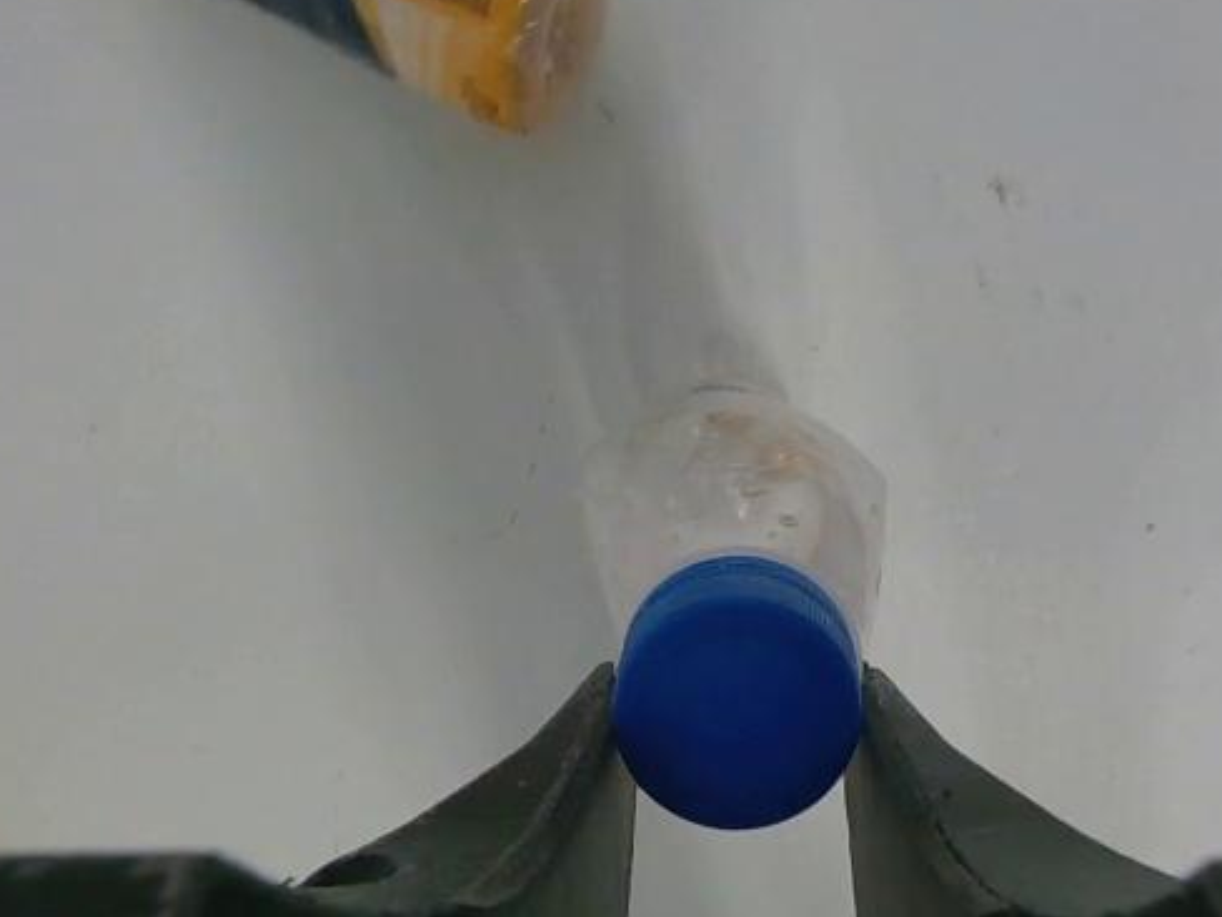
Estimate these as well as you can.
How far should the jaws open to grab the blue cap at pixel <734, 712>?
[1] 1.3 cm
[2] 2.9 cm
[2]

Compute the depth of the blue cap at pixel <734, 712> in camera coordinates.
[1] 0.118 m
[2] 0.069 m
[1]

